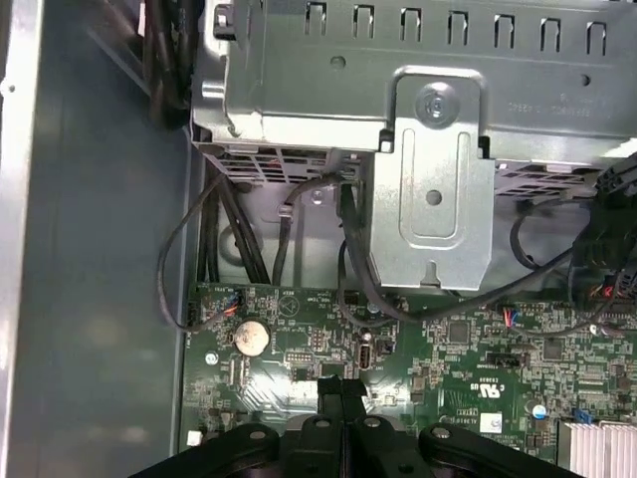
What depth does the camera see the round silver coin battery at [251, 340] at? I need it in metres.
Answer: 0.229 m
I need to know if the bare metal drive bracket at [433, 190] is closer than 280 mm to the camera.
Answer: yes
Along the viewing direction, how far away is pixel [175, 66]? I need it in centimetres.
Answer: 14.6 cm
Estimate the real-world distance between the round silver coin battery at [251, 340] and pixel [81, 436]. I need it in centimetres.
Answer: 10.5 cm
